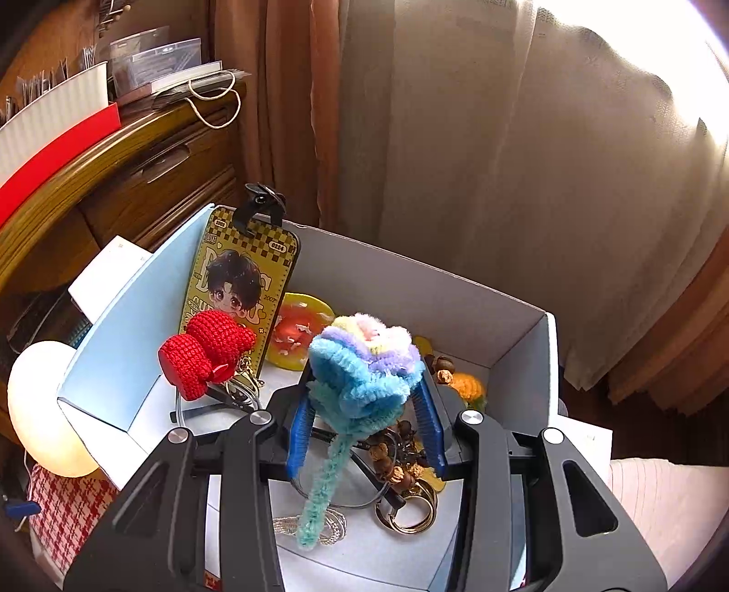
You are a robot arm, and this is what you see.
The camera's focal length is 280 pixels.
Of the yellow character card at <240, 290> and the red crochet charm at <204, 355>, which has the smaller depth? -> red crochet charm
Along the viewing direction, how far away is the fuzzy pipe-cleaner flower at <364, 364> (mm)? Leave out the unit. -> 86
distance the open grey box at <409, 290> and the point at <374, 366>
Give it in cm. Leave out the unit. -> 6.9
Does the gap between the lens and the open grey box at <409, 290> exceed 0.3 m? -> no
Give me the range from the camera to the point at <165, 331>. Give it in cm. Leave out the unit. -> 14.5
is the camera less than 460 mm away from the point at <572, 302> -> no
